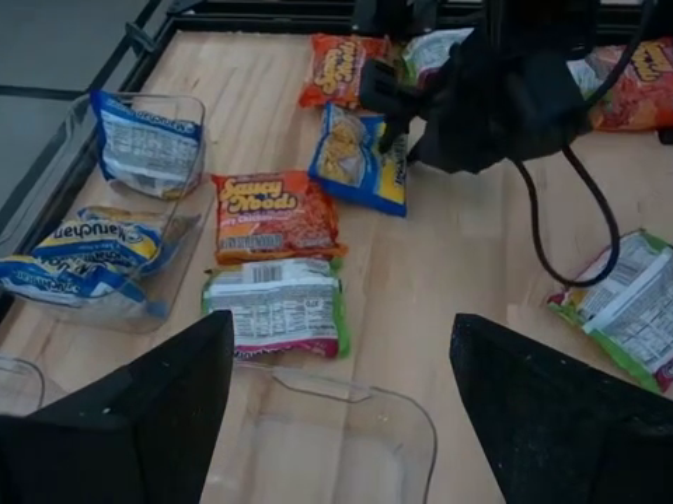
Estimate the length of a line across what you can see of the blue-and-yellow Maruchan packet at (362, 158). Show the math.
Actual size ≈ 10.7 cm
Opposite edges: (316, 146), (405, 170)
Size in pixels = √((405 − 316)² + (170 − 146)²) = 92 px
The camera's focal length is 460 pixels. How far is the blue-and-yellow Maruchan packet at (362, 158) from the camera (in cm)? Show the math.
Distance from the camera = focal length × actual size / size in pixels = 460 × 10.7 / 92 = 53.5 cm
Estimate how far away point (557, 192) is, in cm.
52.5
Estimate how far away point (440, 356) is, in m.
0.435
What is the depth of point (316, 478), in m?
0.388
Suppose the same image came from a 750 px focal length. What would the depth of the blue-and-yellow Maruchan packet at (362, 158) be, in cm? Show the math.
Distance from the camera = focal length × actual size / size in pixels = 750 × 10.7 / 92 = 87.2 cm
